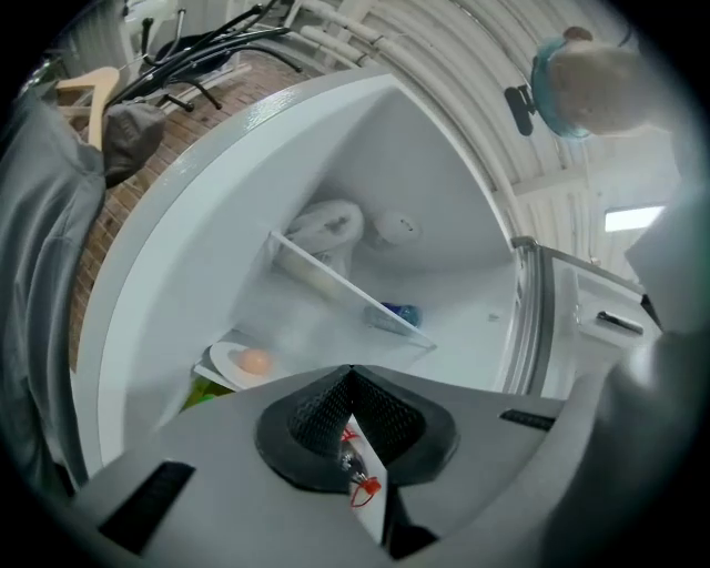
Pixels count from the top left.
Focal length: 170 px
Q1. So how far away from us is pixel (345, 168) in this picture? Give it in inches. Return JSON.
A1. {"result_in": 11.4}

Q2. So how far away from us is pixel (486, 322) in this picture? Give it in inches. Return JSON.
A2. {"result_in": 11.7}

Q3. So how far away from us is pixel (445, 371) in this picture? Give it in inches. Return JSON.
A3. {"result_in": 12.5}

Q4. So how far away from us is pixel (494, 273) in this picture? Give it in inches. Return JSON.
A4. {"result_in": 12.8}

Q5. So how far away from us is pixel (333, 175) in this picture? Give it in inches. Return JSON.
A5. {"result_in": 12.4}

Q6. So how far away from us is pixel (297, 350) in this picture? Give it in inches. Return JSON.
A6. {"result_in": 18.9}

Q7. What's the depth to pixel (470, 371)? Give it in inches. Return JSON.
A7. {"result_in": 10.8}

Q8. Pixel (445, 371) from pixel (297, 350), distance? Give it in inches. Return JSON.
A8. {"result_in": 16.0}

